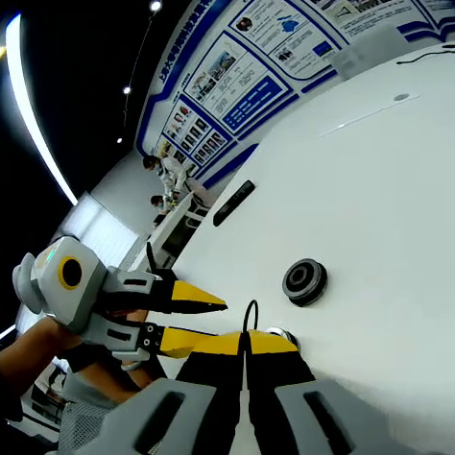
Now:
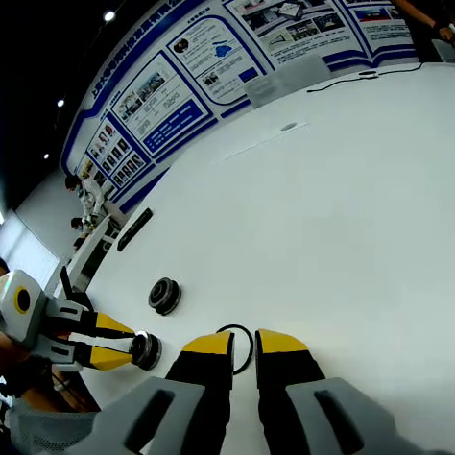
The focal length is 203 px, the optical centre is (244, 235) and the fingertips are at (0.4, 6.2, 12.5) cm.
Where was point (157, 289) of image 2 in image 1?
[299, 273]
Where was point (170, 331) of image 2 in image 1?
[305, 326]
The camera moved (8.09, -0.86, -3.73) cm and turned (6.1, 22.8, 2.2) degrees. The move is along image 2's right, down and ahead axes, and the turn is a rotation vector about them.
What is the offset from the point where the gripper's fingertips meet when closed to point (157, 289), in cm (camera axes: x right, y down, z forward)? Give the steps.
Same point in image 1: (299, 273)
Lens distortion: too large to triangulate
Depth by eye ≈ 22.3 cm
Right of the camera ≈ -10.5 cm
Down from the camera ≈ 6.4 cm
Offset = (right, down, depth) − fingertips = (-10.5, 6.4, 22.3) − (0.4, 6.2, 12.5) = (-10.9, 0.2, 9.8) cm
Is that point where the fingertips would close? no
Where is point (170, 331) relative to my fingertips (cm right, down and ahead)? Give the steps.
Same point in image 1: (305, 326)
Lens distortion: too large to triangulate
Depth by eye ≈ 19.1 cm
Right of the camera ≈ -8.0 cm
Down from the camera ≈ 10.3 cm
Offset = (right, down, depth) − fingertips = (-8.0, 10.3, 19.1) − (0.4, 6.2, 12.5) = (-8.4, 4.1, 6.6) cm
Is that point where the fingertips would close? no
